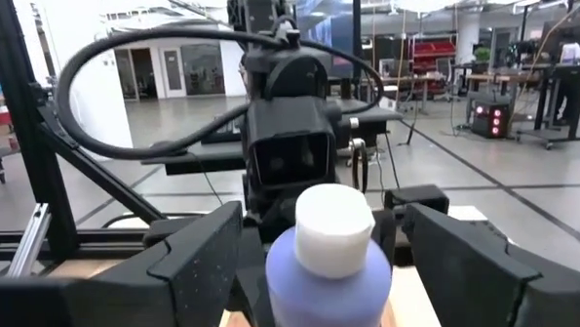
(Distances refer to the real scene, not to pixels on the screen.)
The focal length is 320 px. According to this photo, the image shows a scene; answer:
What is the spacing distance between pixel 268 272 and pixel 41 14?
14.756ft

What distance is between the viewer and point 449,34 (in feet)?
15.876

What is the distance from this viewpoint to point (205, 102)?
5.090 m

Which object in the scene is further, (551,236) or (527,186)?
(527,186)

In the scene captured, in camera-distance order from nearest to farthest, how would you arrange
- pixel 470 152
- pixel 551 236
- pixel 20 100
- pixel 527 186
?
pixel 20 100 → pixel 551 236 → pixel 527 186 → pixel 470 152

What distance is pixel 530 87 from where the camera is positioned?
13.632 feet

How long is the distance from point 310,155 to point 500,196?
114.99 inches

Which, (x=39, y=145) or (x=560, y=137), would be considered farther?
(x=560, y=137)

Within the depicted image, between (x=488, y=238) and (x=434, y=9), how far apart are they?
5649 mm

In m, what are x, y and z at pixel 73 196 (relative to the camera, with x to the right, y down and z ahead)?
(-2.086, 0.319, 3.061)

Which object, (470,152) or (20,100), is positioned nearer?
(20,100)

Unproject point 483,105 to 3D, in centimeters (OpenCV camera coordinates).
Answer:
(260.4, -77.2, 417.5)

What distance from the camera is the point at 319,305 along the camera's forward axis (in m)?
0.108

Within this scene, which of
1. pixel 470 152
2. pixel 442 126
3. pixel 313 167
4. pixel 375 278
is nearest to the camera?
pixel 375 278

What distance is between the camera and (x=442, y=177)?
2.995m

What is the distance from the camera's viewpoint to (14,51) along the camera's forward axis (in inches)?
17.88

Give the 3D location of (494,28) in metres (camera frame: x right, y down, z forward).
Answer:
(2.978, -1.957, 4.502)

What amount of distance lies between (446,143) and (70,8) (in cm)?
475.4

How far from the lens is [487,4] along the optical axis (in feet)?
15.272

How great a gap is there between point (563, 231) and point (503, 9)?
4042 mm

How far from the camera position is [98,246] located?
55.8cm

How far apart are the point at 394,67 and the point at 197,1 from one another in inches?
119.16

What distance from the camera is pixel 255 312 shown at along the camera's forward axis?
5.69 inches
